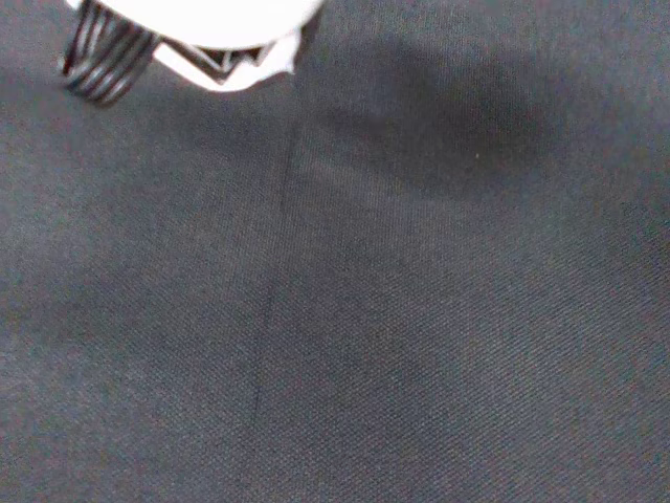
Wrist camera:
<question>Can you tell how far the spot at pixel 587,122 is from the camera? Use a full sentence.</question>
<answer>The estimated depth of the spot at pixel 587,122 from the camera is 6.6 in.</answer>
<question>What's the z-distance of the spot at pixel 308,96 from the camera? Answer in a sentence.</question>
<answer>The distance between the camera and the spot at pixel 308,96 comes out to 6.5 in.</answer>
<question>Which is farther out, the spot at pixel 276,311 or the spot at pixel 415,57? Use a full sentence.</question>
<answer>Between the spot at pixel 276,311 and the spot at pixel 415,57, the one lying at greater depth is the spot at pixel 415,57.</answer>
